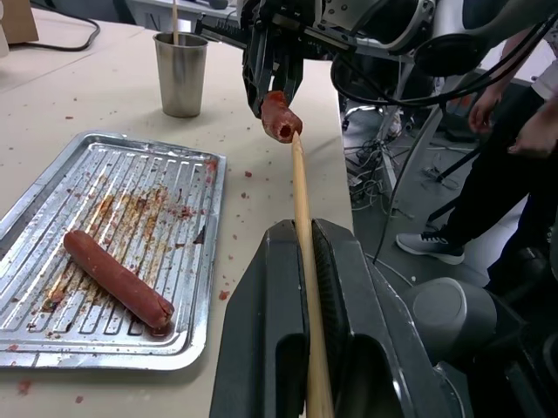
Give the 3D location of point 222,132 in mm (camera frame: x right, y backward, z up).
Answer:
(-67, -411, 96)

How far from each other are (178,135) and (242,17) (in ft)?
0.521

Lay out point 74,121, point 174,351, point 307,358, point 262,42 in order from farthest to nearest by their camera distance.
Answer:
point 74,121
point 262,42
point 174,351
point 307,358

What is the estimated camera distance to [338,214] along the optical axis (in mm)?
302

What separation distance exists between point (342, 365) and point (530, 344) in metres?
0.344

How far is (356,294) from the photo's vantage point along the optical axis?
6.5 cm

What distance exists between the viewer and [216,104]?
0.477 m

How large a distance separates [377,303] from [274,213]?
0.232m

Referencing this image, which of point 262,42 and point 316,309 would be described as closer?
point 316,309

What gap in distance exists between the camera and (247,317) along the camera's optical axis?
0.064 m

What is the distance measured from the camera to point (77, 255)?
0.213 meters

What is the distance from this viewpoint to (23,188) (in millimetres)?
267

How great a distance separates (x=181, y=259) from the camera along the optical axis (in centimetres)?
23.7

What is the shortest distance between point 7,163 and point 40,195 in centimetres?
6.9

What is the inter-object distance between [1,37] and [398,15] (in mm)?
488

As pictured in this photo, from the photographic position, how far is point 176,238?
0.827 feet

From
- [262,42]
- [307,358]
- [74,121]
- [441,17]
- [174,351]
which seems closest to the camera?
[307,358]

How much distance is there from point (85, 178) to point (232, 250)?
0.144m

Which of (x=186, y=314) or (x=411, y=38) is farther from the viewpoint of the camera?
(x=411, y=38)

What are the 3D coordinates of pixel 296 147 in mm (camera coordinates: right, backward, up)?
(8, -158, 30)

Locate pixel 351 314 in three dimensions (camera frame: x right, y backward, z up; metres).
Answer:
(0.013, -0.061, -0.018)

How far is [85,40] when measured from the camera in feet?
2.043

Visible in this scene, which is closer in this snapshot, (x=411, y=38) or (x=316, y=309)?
(x=316, y=309)
